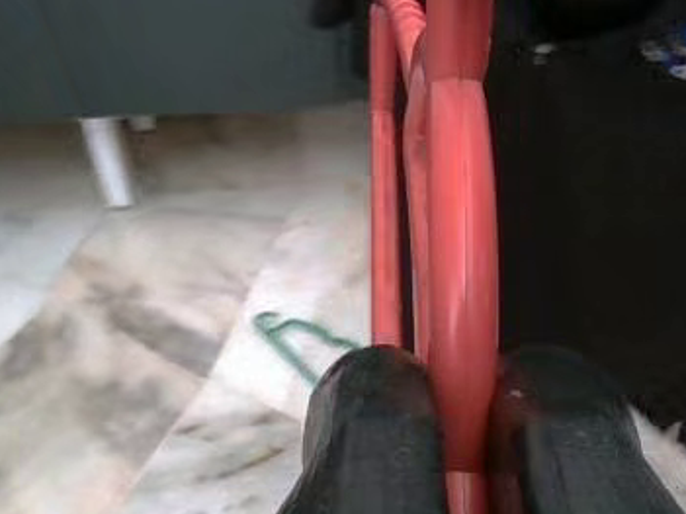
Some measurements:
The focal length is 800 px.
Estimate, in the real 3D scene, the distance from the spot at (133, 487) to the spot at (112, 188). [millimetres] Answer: 539
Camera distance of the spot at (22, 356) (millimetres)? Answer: 1081
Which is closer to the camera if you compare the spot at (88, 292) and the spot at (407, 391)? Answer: spot at (407, 391)
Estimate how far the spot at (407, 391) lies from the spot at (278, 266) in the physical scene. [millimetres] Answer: 1110
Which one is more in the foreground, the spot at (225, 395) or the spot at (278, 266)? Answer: spot at (225, 395)
